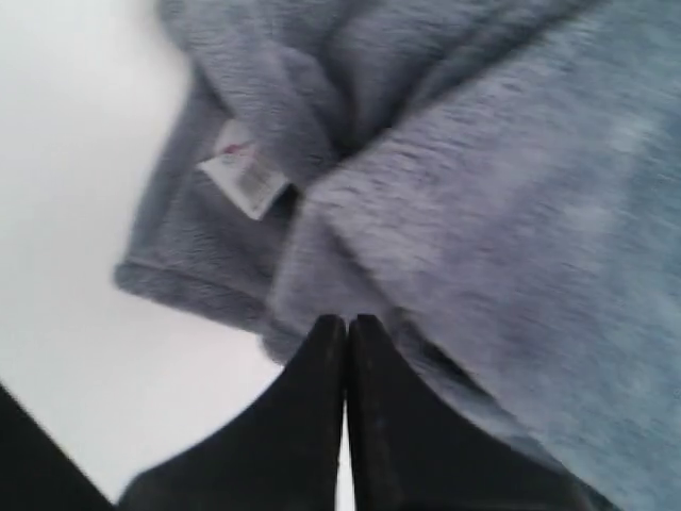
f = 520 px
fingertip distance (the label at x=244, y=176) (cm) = 13.0
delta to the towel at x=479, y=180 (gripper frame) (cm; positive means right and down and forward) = (3.0, -4.3, 1.5)
